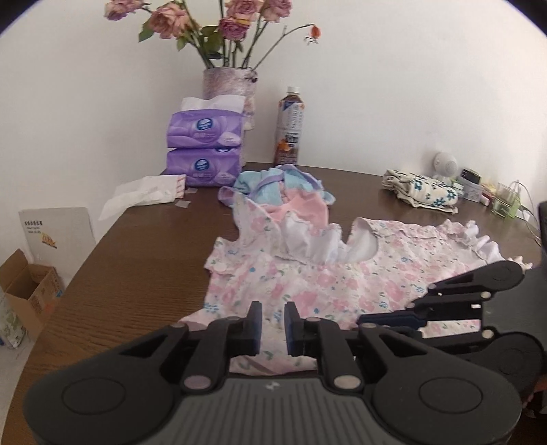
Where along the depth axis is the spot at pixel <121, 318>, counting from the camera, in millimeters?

188 mm

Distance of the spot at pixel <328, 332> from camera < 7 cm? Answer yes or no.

No

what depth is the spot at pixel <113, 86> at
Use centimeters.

50.1 cm

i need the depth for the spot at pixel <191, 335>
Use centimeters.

9.0 cm

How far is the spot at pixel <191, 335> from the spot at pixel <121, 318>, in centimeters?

14.5 cm

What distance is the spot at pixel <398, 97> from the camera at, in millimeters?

583 mm

